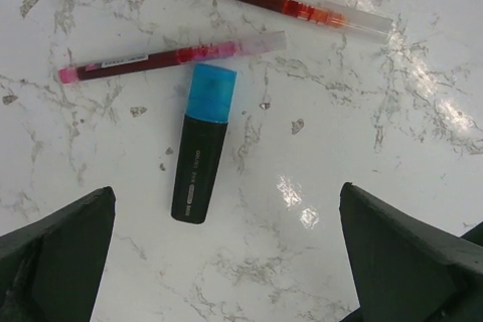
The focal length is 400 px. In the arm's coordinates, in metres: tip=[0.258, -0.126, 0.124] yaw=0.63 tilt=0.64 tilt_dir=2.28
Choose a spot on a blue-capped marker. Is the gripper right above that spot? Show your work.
Blue-capped marker: pixel (201, 149)
Where the gripper would land: (238, 132)
Offset right in the picture ~ -0.022 m
Offset up in the picture ~ -0.008 m
Picture right, in the arm's axes = (cos(yaw), sin(yaw)) = (cos(0.63), sin(0.63)) = (0.808, 0.589)
Picture up, in the arm's axes = (-sin(yaw), cos(yaw)) = (-0.589, 0.808)
Move = offset right * picture right + offset up * picture up = -0.022 * (0.808, 0.589) + (-0.008) * (-0.589, 0.808) = (-0.013, -0.019) m
New position = tip + move = (0.258, -0.126) + (-0.013, -0.019) = (0.245, -0.145) m
Length of the move = sqrt((-0.013)**2 + (-0.019)**2) = 0.023 m
Lined up (within 0.02 m)? 0.023 >= 0.02, so no
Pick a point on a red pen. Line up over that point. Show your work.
Red pen: pixel (169, 57)
Where the gripper would land: (238, 132)
Offset right in the picture ~ -0.040 m
Offset up in the picture ~ 0.048 m
Picture right, in the arm's axes = (cos(yaw), sin(yaw)) = (cos(0.63), sin(0.63)) = (0.808, 0.589)
Picture up, in the arm's axes = (-sin(yaw), cos(yaw)) = (-0.589, 0.808)
Move = offset right * picture right + offset up * picture up = -0.040 * (0.808, 0.589) + 0.048 * (-0.589, 0.808) = (-0.061, 0.015) m
New position = tip + move = (0.258, -0.126) + (-0.061, 0.015) = (0.197, -0.111) m
Length of the move = sqrt((-0.061)**2 + 0.015**2) = 0.063 m
Lined up before moving (within 0.02 m)? 0.063 >= 0.02, so no
